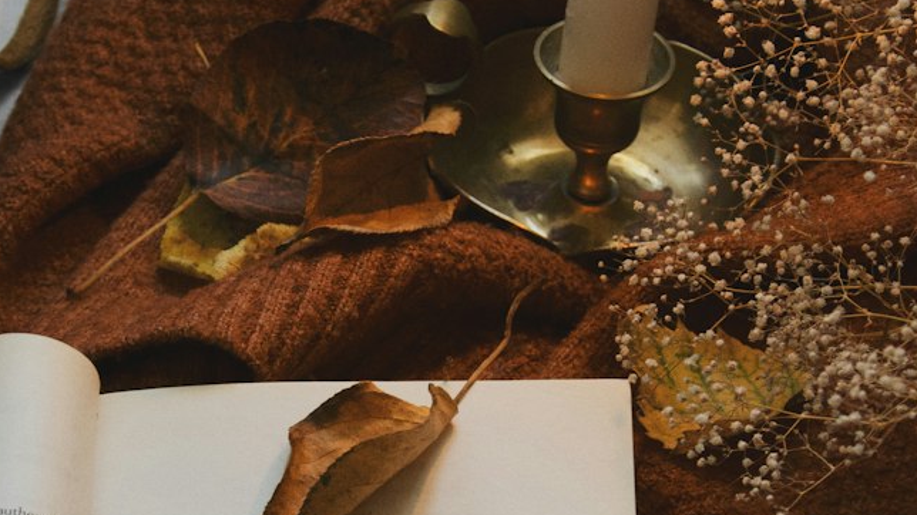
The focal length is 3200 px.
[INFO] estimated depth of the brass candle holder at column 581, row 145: 78.1 cm
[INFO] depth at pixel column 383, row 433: 70.8 cm
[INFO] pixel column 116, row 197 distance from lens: 83.2 cm
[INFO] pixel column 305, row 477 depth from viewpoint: 70.4 cm
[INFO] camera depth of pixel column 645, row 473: 72.9 cm
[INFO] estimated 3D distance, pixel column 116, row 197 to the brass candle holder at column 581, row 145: 12.6 cm
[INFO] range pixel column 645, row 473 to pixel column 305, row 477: 8.2 cm
